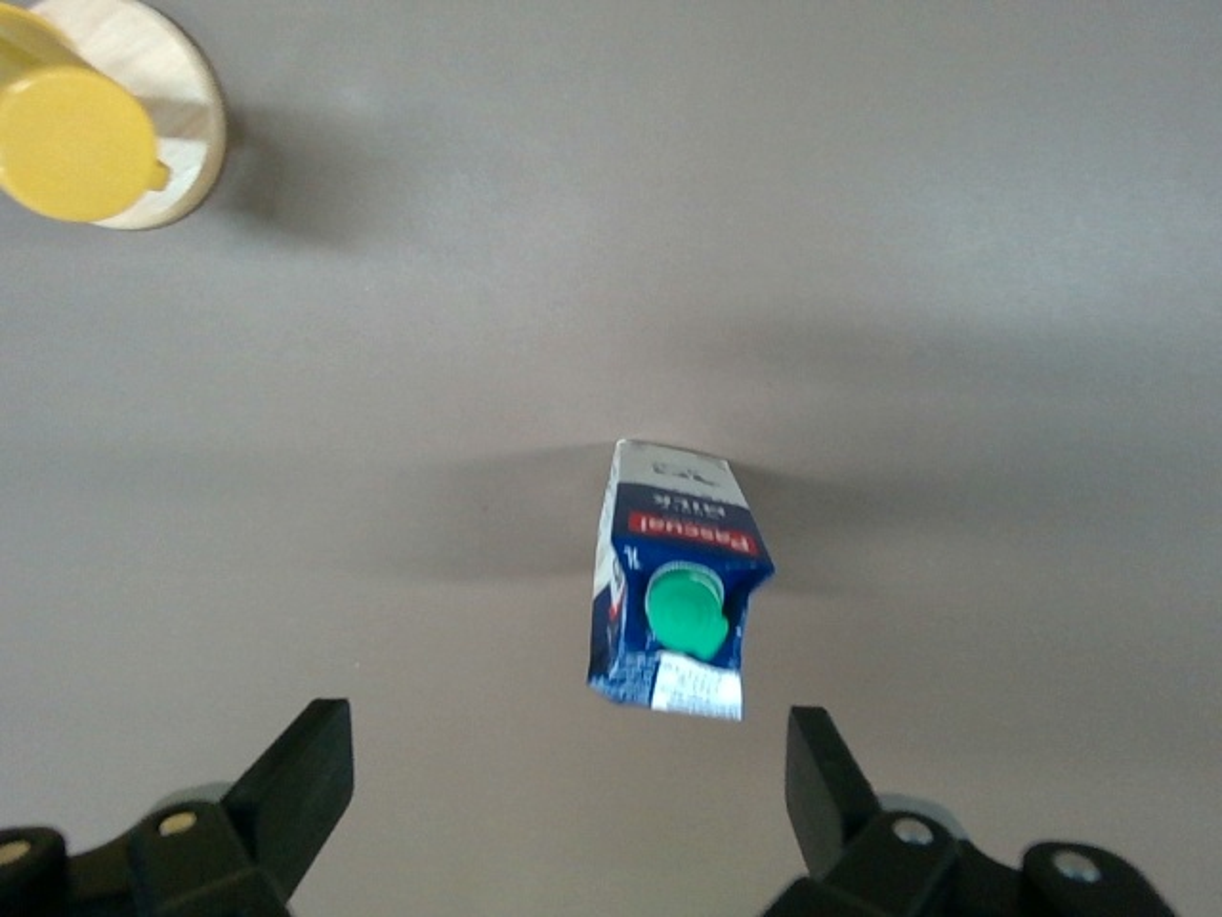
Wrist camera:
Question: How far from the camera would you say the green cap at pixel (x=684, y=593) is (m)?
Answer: Approximately 0.303 m

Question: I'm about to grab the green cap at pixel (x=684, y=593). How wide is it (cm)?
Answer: Approximately 3.5 cm

